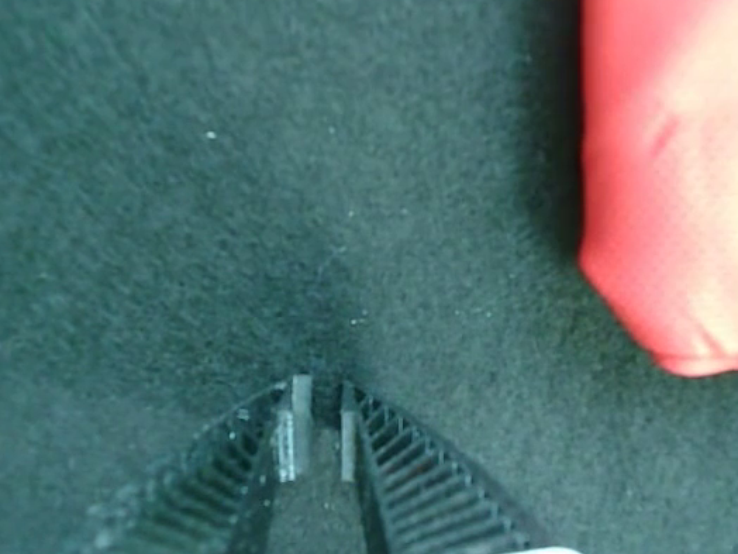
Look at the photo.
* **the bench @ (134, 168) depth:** 14.3 cm
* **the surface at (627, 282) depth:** 14.2 cm
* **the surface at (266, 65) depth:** 14.0 cm
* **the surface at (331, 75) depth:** 14.1 cm
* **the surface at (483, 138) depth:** 14.4 cm
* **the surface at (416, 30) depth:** 13.9 cm
